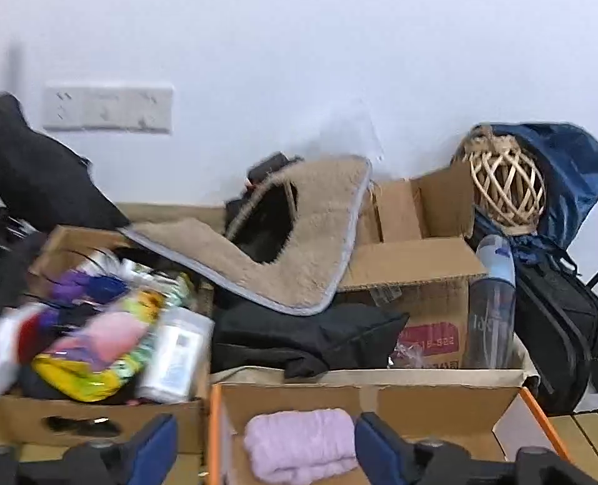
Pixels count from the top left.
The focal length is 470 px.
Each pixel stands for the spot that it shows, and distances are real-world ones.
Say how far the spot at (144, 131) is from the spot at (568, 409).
Looks like 83.2 cm.

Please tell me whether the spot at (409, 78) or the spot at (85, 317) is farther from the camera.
The spot at (409, 78), it's more distant.

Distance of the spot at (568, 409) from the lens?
Maybe 50.6 cm.

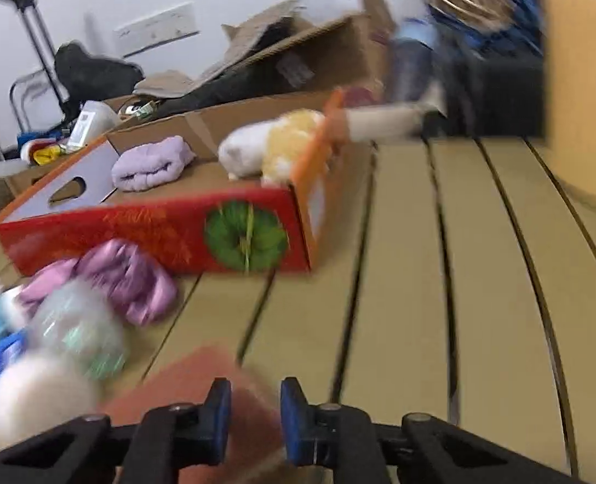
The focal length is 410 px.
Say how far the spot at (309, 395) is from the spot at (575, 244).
Looks like 21.2 cm.

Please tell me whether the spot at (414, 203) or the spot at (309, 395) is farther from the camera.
The spot at (414, 203), it's more distant.

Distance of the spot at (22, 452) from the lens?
Maybe 5.9 cm.

